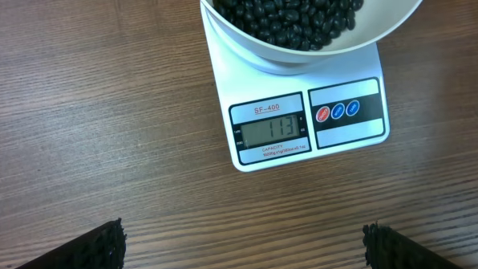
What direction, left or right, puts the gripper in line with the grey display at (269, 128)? Right
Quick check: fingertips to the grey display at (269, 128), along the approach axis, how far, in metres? 0.147 metres
